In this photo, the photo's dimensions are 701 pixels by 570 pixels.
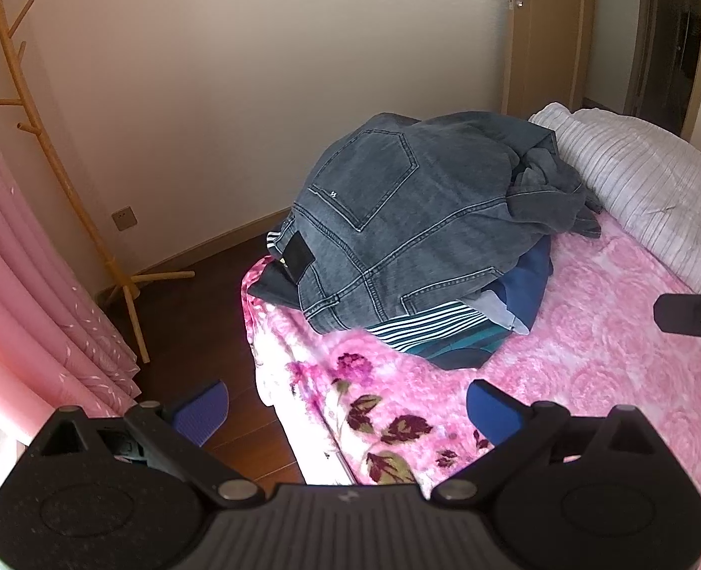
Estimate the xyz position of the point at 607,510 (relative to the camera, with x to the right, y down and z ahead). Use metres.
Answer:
(0.045, 0.039, 0.045)

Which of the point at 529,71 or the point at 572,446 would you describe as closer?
the point at 572,446

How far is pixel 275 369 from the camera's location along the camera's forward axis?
21.36 inches

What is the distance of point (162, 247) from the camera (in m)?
1.36

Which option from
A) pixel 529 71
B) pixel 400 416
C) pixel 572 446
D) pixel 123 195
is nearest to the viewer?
pixel 572 446

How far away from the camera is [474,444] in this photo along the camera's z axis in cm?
42.1

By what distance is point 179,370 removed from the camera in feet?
3.68

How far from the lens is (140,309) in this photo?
131.0cm

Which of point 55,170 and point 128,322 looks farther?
point 128,322

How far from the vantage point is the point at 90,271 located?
48.13 inches

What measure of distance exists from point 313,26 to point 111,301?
1.32m

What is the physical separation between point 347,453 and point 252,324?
30.8 centimetres

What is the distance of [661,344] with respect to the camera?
1.611 ft

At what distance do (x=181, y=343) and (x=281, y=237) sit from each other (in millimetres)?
823

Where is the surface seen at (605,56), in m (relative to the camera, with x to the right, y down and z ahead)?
(2.166, -1.972, 2.175)

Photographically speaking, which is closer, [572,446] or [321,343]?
[572,446]

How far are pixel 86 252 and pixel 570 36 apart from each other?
258.2cm

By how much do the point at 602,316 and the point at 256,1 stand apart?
132.0 centimetres

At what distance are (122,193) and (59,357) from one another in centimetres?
73.9

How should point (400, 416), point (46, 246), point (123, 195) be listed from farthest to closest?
point (123, 195) → point (46, 246) → point (400, 416)

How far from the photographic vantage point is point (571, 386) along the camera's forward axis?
46.5 cm

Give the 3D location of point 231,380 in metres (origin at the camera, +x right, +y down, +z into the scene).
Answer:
(-0.370, 0.293, 1.090)

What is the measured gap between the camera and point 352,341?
52.7cm
